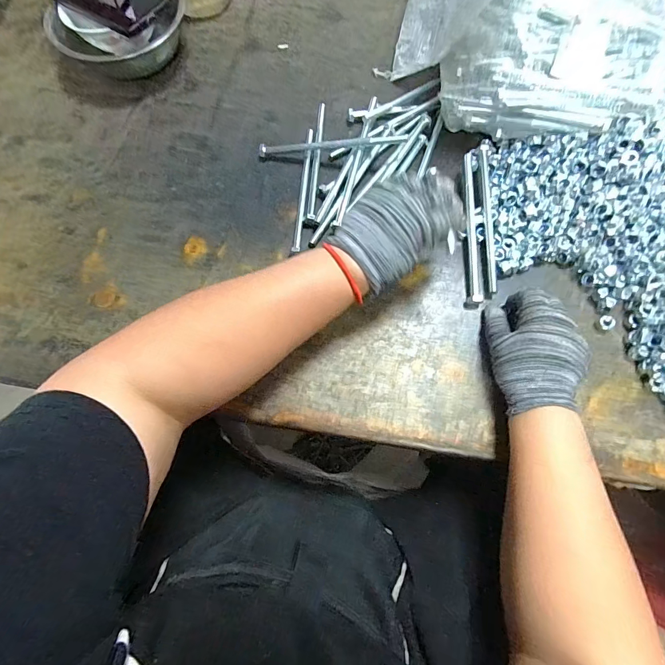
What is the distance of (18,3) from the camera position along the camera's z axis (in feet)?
1.950

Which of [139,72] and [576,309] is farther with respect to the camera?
[139,72]

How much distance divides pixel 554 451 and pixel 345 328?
0.749 feet

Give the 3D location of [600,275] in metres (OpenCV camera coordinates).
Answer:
(0.296, -0.063, 0.408)

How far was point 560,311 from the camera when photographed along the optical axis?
354mm

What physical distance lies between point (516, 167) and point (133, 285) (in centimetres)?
48.2

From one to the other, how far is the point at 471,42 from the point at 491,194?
0.174 meters

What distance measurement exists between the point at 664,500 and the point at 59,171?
44.56 inches

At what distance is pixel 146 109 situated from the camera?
525mm

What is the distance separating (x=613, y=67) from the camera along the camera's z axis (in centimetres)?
40.4

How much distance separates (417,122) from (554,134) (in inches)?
6.45

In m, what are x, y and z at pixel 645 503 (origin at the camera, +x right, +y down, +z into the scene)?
(0.610, 0.334, 0.719)

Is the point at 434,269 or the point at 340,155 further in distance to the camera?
the point at 340,155

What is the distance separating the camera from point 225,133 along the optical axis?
1.677ft

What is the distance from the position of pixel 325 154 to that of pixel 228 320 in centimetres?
31.1

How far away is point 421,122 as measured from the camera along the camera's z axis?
473 mm

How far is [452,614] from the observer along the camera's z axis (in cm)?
35.4

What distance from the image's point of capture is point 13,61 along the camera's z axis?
1.848 feet

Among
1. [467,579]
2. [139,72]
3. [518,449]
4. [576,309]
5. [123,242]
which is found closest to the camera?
[518,449]

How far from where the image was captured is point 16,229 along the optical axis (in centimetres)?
47.0

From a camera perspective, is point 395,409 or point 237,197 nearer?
point 395,409

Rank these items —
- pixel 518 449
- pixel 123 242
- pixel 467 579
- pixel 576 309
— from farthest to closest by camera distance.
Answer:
pixel 123 242
pixel 576 309
pixel 467 579
pixel 518 449

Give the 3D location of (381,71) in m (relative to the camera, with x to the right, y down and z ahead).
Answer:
(0.071, -0.376, 0.532)
